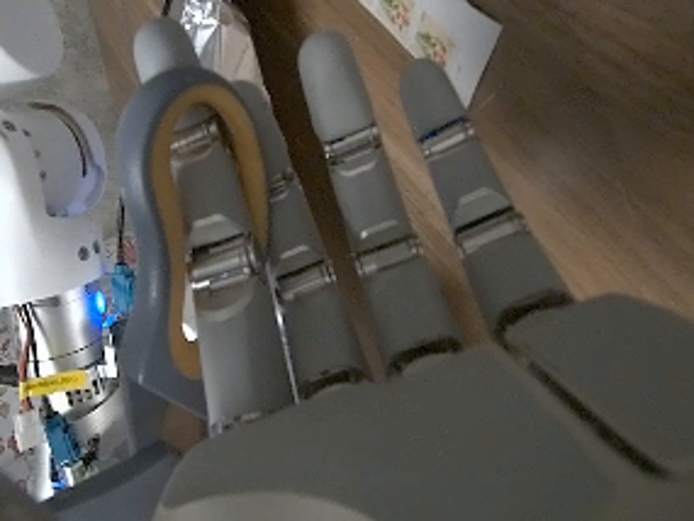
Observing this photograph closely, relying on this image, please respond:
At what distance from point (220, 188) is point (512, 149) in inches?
5.62

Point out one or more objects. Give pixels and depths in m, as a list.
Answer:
- scissors (191, 166): 0.104 m

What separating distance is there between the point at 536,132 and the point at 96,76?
36.29 inches

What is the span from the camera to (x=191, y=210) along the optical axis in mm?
101

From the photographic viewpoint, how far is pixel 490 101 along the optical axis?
21.5cm

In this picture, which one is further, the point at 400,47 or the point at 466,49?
the point at 400,47

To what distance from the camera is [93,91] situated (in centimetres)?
93.0

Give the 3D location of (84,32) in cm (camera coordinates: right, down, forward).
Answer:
(-45.1, -35.9, 85.7)

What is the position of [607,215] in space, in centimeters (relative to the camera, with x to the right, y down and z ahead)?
(8.2, -1.4, 19.5)

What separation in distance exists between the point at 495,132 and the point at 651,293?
0.236 feet

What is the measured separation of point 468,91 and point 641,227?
74mm

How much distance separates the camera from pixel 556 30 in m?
0.183

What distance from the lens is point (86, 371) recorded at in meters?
0.282

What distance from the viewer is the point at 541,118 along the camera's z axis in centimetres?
19.9

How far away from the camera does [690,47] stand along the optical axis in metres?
0.156

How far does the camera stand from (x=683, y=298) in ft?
0.607

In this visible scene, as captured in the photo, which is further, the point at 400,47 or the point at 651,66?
the point at 400,47
